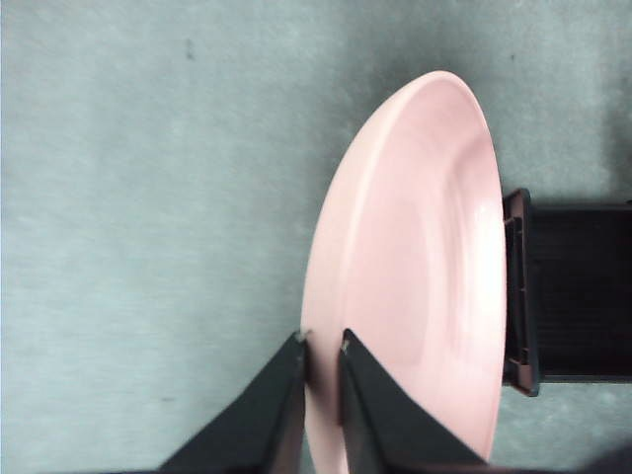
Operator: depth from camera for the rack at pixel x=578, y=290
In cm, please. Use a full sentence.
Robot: The rack at pixel x=578, y=290 is at a depth of 29.2 centimeters.
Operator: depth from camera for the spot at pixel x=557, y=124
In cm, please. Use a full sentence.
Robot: The spot at pixel x=557, y=124 is at a depth of 31.7 centimeters.
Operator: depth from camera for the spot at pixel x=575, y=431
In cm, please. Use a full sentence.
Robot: The spot at pixel x=575, y=431 is at a depth of 29.1 centimeters.
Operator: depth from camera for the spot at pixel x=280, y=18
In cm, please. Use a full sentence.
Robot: The spot at pixel x=280, y=18 is at a depth of 33.9 centimeters.
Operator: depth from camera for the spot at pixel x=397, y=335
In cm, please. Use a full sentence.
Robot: The spot at pixel x=397, y=335 is at a depth of 17.8 centimeters.
